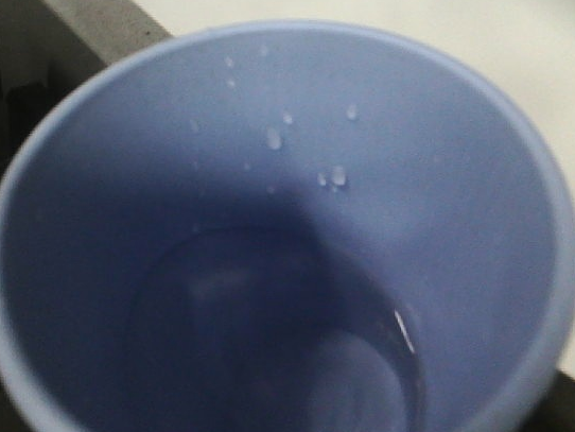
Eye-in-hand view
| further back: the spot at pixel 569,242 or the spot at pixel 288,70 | the spot at pixel 288,70 |
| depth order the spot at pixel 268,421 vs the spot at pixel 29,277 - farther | the spot at pixel 268,421 |
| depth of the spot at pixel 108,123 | 3.9 inches |
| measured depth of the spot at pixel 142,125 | 4.2 inches |
